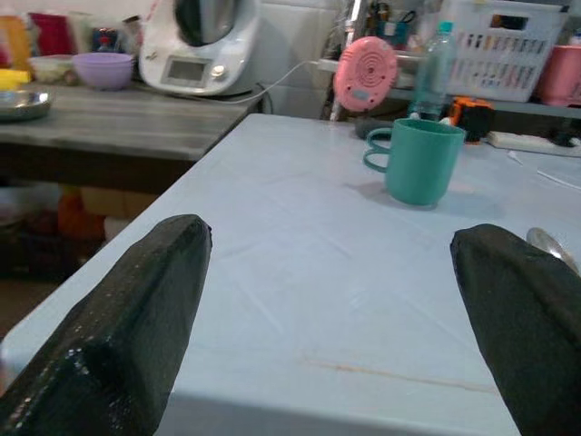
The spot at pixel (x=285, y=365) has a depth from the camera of 213 millimetres.
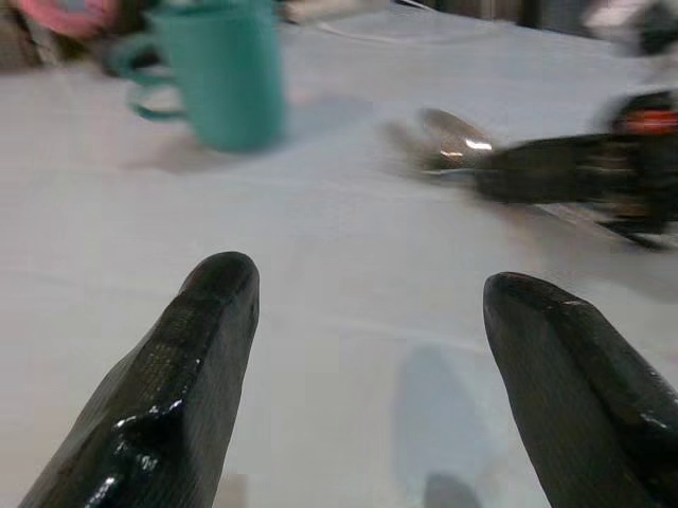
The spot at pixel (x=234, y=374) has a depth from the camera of 81 millimetres.
